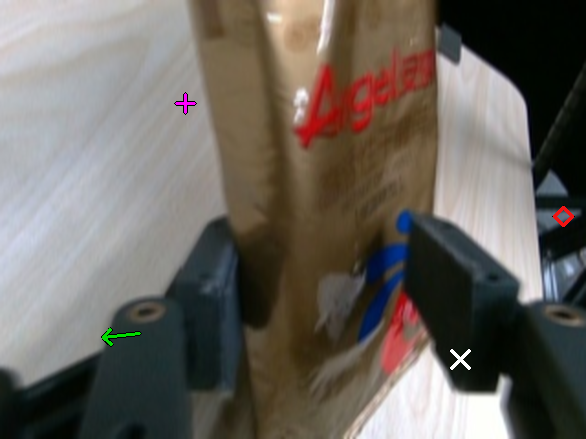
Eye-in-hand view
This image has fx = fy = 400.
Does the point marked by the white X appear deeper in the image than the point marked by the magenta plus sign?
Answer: no
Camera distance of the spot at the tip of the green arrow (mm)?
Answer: approx. 114 millimetres
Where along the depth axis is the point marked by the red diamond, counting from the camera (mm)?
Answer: approx. 1423 millimetres
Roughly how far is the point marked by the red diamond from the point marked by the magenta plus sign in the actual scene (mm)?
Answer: approx. 1616 millimetres
